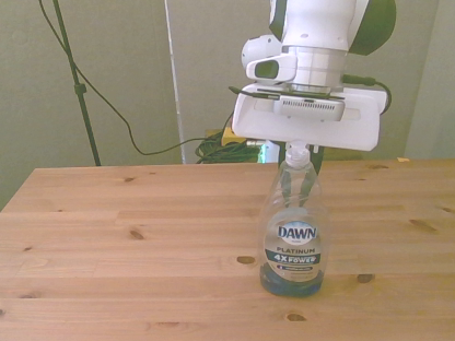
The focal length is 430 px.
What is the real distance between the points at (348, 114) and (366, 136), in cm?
3.8
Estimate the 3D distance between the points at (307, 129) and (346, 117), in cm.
5.2
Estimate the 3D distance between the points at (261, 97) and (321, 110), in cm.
8.1
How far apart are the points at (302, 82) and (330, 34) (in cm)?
6.5
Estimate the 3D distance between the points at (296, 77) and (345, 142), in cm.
11.2
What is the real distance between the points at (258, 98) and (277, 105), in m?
0.027
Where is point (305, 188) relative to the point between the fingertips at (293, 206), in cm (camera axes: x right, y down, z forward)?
1.4, -2.6, -2.2
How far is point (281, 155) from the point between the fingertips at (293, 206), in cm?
8.1
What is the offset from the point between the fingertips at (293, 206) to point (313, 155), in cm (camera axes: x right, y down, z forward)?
2.2, -7.1, -3.7
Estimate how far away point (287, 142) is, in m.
0.600
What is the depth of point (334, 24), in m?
0.524
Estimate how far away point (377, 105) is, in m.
0.560
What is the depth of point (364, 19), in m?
0.596
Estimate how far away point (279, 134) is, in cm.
59.2
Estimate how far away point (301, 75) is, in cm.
54.3
